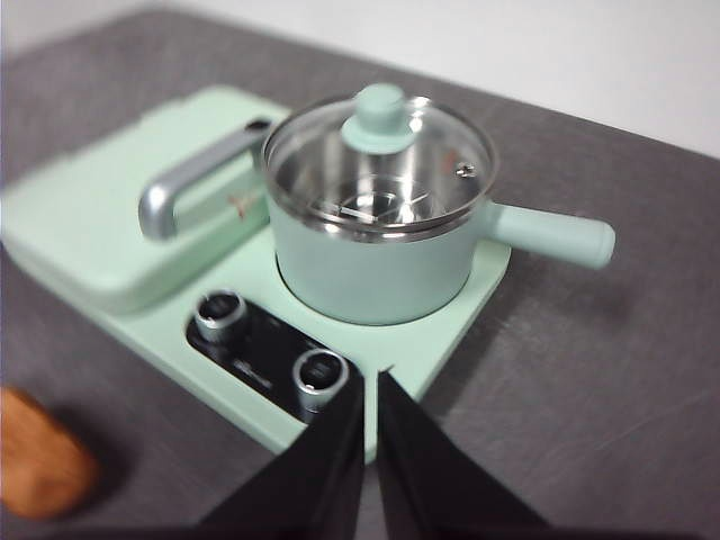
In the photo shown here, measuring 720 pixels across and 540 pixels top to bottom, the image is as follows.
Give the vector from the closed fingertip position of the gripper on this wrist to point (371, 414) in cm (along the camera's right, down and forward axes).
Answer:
(0.1, 6.0, 18.6)

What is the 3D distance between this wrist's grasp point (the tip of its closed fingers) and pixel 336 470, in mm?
44

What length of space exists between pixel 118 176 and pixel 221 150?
0.332ft

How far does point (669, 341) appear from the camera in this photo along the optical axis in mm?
419

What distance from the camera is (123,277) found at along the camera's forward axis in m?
0.34

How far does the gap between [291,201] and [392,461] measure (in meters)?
0.23

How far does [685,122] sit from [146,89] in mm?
695

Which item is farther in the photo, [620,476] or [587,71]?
[587,71]

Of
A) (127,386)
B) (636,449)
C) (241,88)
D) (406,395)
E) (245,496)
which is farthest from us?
(241,88)

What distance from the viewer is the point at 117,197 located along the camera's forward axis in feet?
1.28

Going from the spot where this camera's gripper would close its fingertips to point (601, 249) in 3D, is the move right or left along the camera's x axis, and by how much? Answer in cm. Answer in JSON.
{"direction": "right", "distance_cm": 14.7}

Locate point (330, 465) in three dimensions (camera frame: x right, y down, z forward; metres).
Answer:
(-0.006, 0.031, 0.081)

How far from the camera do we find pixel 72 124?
63.5 cm

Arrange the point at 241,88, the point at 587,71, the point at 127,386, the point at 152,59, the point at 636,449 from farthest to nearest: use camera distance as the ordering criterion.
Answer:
the point at 152,59 > the point at 241,88 > the point at 587,71 > the point at 127,386 > the point at 636,449

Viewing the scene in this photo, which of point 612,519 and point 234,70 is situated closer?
point 612,519

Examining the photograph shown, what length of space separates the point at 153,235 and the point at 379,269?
0.16m

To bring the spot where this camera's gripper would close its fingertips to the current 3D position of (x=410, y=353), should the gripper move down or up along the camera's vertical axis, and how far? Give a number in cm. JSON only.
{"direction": "down", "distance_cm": 2.8}

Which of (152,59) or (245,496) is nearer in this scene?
(245,496)

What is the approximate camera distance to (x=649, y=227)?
51.8 cm

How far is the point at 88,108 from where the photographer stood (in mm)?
664

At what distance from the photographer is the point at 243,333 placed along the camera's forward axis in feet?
1.11

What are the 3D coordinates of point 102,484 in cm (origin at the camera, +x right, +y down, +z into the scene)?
(-17.2, 14.0, 32.8)

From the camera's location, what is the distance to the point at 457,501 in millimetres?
71

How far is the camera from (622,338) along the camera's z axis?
42.0cm

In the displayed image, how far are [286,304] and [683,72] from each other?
1.753ft

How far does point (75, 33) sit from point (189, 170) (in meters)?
0.69

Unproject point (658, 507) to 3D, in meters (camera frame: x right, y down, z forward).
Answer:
(0.186, 0.154, 0.326)
